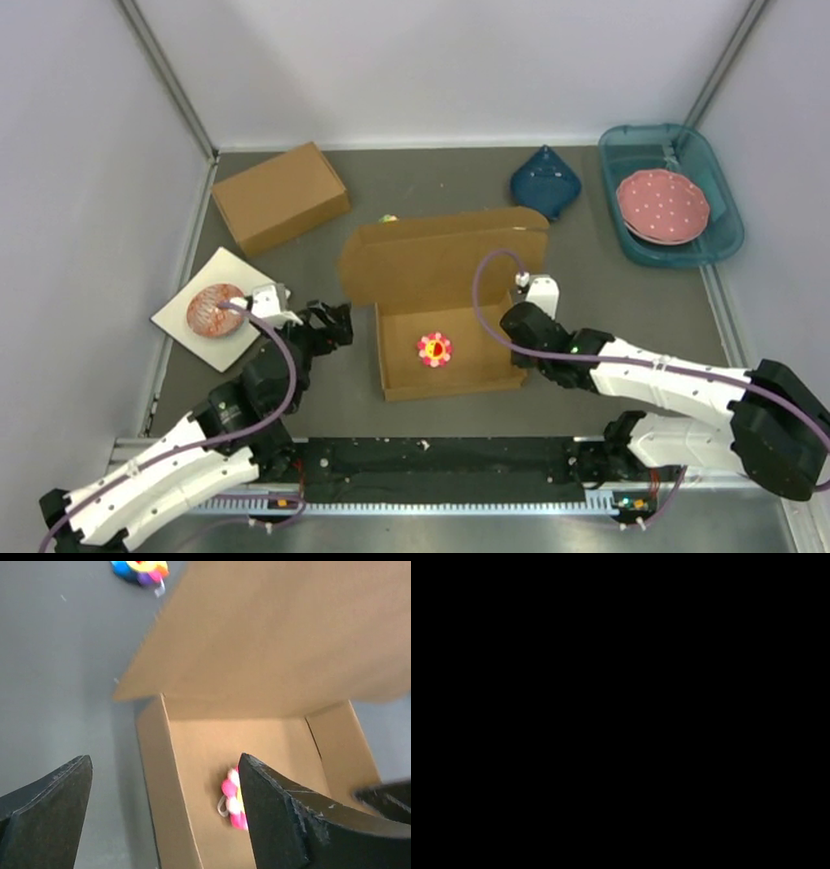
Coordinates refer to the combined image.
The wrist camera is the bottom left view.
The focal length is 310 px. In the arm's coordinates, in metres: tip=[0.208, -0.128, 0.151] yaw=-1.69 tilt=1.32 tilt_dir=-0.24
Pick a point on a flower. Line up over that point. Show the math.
Flower: pixel (231, 798)
Spot straight below the gripper: (93, 806)
Offset right in the picture ~ 0.132 m
Offset up in the picture ~ 0.015 m
Picture right, in the arm's axes = (cos(yaw), sin(yaw)) = (cos(-1.69), sin(-1.69)) = (-0.119, -0.993)
Picture up, in the arm's axes = (-sin(yaw), cos(yaw)) = (0.993, -0.119)
Move = offset right * picture right + offset up * picture up = 0.132 * (-0.119, -0.993) + 0.015 * (0.993, -0.119) = (-0.001, -0.133) m
Goal = tip + move = (0.208, -0.128) + (-0.001, -0.133) = (0.207, -0.261) m
Length of the move = sqrt((-0.001)**2 + (-0.133)**2) = 0.133 m
Lined up before the move (within 0.02 m)? 0.133 >= 0.02, so no
